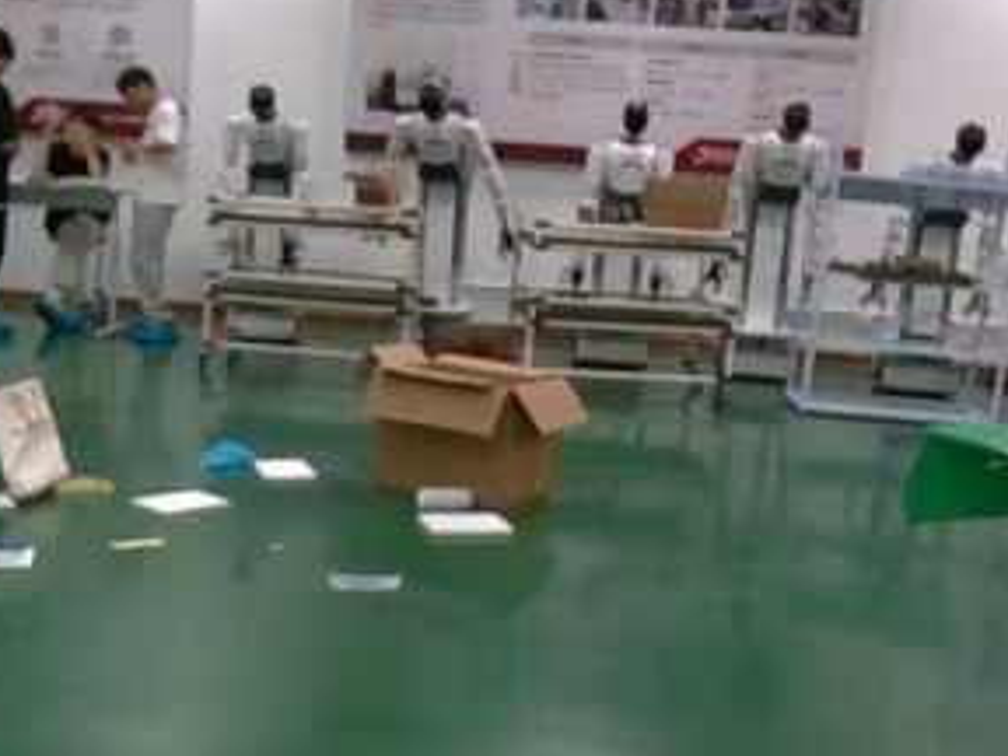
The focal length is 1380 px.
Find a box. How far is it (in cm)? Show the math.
Position in the image: (477, 425)
Endpoints: (365, 409), (557, 447)
Size in pixels = √((557 - 365)² + (447 - 409)²) = 196 px
Physical size ≈ 64.0 cm
Distance from the camera = focal length × physical size / size in pixels = 1380 × 64.0 / 196 = 450.6 cm
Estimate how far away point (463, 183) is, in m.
6.050
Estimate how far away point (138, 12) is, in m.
6.585
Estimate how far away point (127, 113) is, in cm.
670.8
